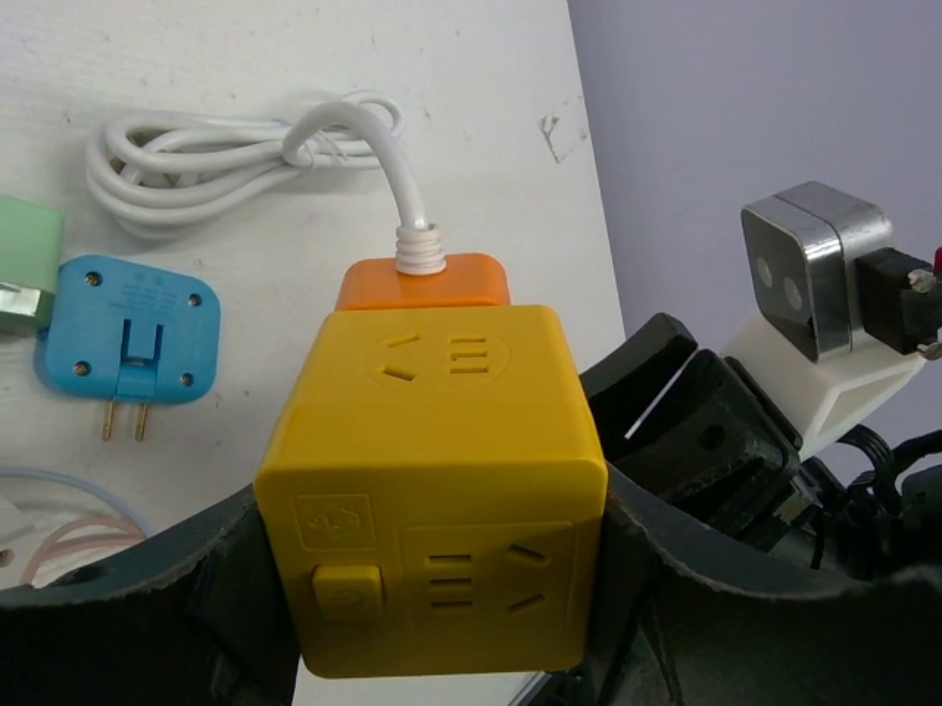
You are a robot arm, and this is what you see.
[request] Reading this image like a line of Arabic text, which would you reach first, the yellow cube seen at [430, 484] or the blue plug seen at [133, 337]?
[reply] The yellow cube.
[request] Told to pick the object farther right in the photo, which should the robot choose: the blue plug seen at [133, 337] or the yellow cube seen at [430, 484]?
[reply] The yellow cube.
[request] Subtracting the camera distance of the yellow cube seen at [430, 484] from that of the blue plug seen at [133, 337], is the result negative or positive?
[reply] Positive.
[request] Assuming x increases rightward, does the green plug seen at [31, 228] have a smaller x-coordinate than the image's centre pixel?
[reply] Yes.
[request] Scanning this photo from bottom to top, which do you reach first, the green plug seen at [31, 228] or the blue plug seen at [133, 337]?
[reply] The blue plug.
